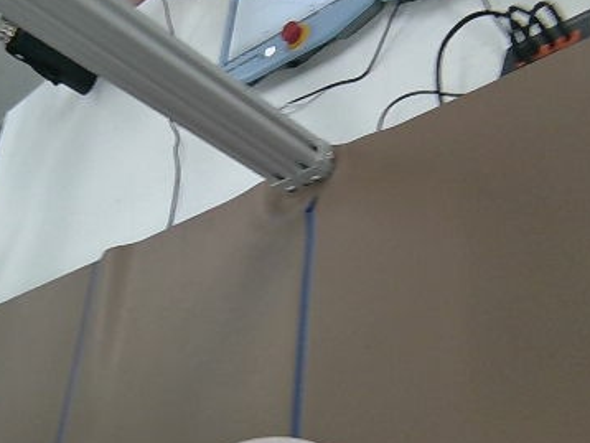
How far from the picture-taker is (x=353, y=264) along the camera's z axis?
0.689 metres

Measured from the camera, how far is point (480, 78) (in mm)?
822

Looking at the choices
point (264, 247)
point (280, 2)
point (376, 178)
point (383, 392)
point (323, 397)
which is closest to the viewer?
point (383, 392)

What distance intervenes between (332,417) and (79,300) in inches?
19.80

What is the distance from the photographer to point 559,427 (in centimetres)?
50.2

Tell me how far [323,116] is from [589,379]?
558mm

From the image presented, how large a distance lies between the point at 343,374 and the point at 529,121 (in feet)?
0.824

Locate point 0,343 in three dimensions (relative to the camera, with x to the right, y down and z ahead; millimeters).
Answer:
(-456, 189, 1138)

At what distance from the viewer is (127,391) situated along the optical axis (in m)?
0.850

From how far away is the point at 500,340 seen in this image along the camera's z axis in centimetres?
55.9

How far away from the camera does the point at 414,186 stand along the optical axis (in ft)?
2.222

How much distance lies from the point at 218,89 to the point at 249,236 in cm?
20.1

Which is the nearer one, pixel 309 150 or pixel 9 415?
pixel 309 150

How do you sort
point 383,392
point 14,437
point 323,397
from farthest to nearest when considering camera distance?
point 14,437, point 323,397, point 383,392

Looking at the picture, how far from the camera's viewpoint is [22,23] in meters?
0.579

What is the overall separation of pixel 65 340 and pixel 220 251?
308 millimetres

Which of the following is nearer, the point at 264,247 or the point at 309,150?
the point at 309,150

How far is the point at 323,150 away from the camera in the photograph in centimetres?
74.2

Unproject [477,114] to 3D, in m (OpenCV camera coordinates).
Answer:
(0.151, -0.089, 0.662)

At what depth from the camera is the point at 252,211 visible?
825 millimetres

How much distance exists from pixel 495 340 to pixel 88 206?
0.962 m

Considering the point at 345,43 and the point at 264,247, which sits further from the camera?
the point at 345,43

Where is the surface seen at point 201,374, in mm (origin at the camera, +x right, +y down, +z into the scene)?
(-95, 157, 770)
